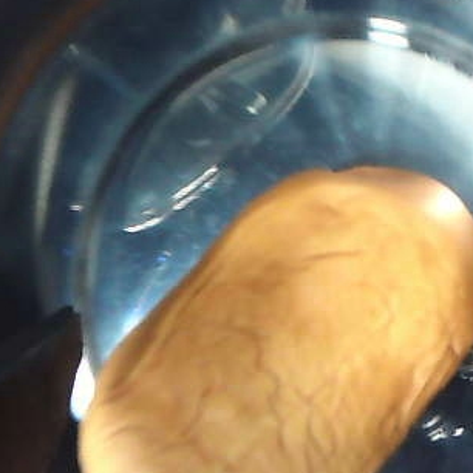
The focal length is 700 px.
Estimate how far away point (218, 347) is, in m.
0.112
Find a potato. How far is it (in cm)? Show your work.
Position in the image: (277, 377)
Opposite edges: (188, 275), (385, 458)
Apparent size = sqrt((385 - 188)^2 + (458 - 275)^2) = 269 px
Actual size ≈ 4.5 cm
Depth = focal length * actual size / apparent size = 700 * 4.5 / 269 = 11.7 cm
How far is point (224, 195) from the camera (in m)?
0.189
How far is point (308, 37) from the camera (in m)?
0.182
